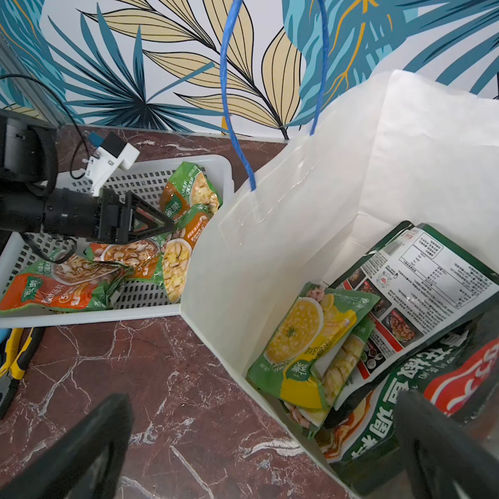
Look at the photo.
between the grey perforated basket located at (85, 318) and the yellow-green packet located at (309, 346), the one farther from the fingertips is the grey perforated basket.
from the camera's view, the bag located at (451, 172) is, relative to the grey perforated basket located at (85, 318), on the right.
Vertical direction in the photo, the bag located at (451, 172) to the yellow-green packet located at (309, 346): down.
